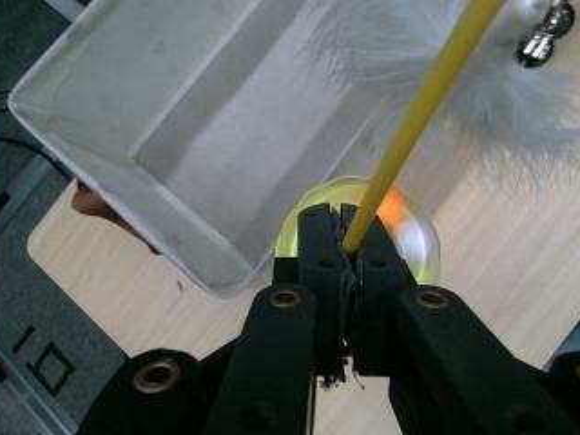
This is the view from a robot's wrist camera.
How far does the surface at (479, 216) lie from the point of view of this shot?

0.445 metres

What distance separates the surface at (508, 234) from the camera?

0.436 metres

What is the distance between the camera and the surface at (570, 374)?

0.057 metres

